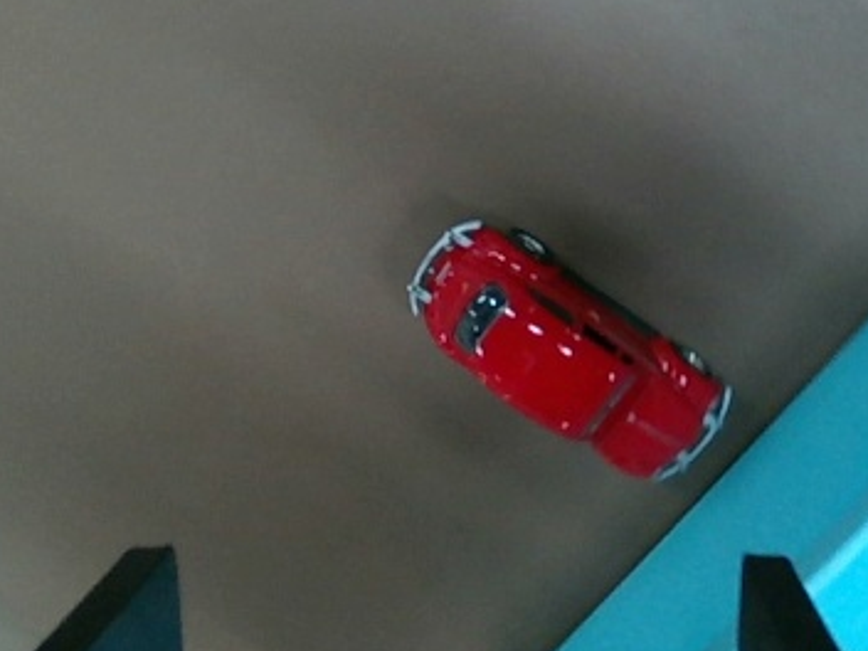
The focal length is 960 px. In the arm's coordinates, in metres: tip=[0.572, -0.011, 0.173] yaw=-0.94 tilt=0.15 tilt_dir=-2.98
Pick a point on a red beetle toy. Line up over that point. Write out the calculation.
Red beetle toy: pixel (560, 351)
Spot straight below the gripper: (522, 313)
Error right in the image ~ 0.012 m
Error up in the image ~ -0.011 m
Image right, in the arm's axes = (cos(yaw), sin(yaw)) = (cos(-0.94), sin(-0.94)) = (0.590, -0.808)
Image up, in the arm's axes = (-sin(yaw), cos(yaw)) = (0.808, 0.590)
Move = error right * image right + error up * image up = 0.012 * (0.590, -0.808) + (-0.011) * (0.808, 0.590) = (-0.002, -0.016) m
New position = tip + move = (0.572, -0.011) + (-0.002, -0.016) = (0.570, -0.027) m
Distance to move = sqrt((-0.002)**2 + (-0.016)**2) = 0.016 m
Lined up before the move (within 0.02 m)? 0.016 < 0.02, so yes
